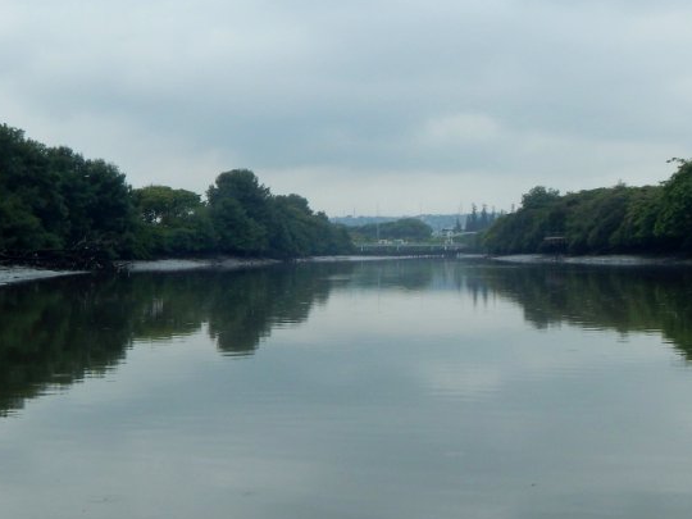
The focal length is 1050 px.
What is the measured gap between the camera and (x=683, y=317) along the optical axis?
95.0 ft

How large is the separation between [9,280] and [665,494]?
56590mm

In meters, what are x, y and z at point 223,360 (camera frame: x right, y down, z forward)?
(-2.31, 1.91, 20.33)

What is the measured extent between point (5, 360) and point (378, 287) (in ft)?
118

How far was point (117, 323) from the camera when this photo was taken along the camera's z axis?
98.2ft

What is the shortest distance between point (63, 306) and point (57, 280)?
30063mm

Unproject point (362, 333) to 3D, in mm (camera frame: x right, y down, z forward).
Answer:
(407, 1816, 26000)

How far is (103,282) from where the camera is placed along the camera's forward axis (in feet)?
207

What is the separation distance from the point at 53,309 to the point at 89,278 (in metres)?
35.1

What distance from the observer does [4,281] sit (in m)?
59.7

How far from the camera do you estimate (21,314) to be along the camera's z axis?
109 feet

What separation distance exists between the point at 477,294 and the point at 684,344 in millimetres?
24747

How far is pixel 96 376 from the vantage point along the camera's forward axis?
18.4 metres

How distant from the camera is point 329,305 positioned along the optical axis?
3835 centimetres

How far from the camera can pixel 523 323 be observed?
2834 cm

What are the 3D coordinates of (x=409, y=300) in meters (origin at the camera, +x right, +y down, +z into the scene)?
(2.56, 1.63, 42.24)

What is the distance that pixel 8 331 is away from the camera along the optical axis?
89.5ft
